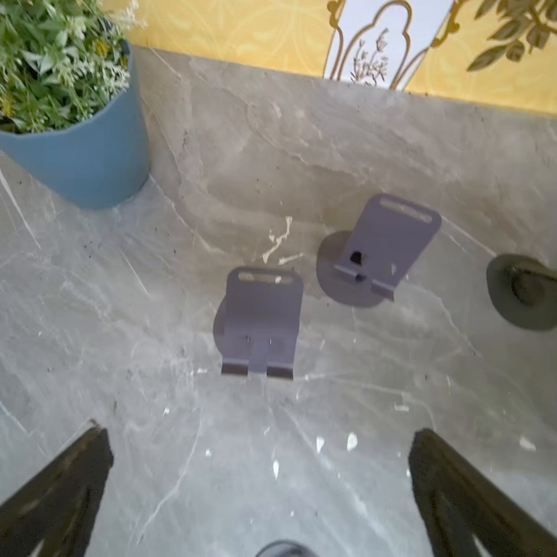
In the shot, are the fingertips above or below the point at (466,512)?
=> Above.
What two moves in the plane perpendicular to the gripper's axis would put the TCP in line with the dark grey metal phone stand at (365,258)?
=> 10 cm right, then 3 cm down.
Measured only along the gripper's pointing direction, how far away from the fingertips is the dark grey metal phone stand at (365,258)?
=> 19 cm.
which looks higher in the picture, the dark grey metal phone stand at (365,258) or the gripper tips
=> The dark grey metal phone stand at (365,258).
